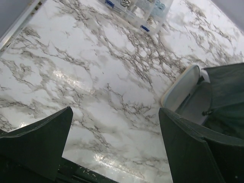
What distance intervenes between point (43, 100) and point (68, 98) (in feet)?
0.189

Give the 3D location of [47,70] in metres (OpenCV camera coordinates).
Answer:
(-0.189, -0.059, 0.371)

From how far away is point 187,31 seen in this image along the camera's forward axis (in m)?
0.517

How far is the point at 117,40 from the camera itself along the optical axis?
434mm

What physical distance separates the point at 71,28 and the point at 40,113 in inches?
9.26

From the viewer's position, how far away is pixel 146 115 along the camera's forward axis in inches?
17.51

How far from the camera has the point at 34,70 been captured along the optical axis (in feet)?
1.189

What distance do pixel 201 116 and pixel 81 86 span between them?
1.327ft

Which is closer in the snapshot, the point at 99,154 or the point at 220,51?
the point at 99,154

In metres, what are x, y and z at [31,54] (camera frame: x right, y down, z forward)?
(-0.225, -0.096, 0.362)

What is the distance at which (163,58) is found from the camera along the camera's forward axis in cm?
47.8

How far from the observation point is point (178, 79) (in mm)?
445

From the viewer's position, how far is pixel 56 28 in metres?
0.384

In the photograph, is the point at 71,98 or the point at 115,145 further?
the point at 115,145

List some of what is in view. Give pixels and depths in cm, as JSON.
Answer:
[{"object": "table", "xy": [115, 126], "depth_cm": 41.3}]

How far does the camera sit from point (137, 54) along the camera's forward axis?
0.450 metres

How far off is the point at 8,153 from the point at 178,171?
9.9cm

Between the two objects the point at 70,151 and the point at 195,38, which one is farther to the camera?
the point at 195,38
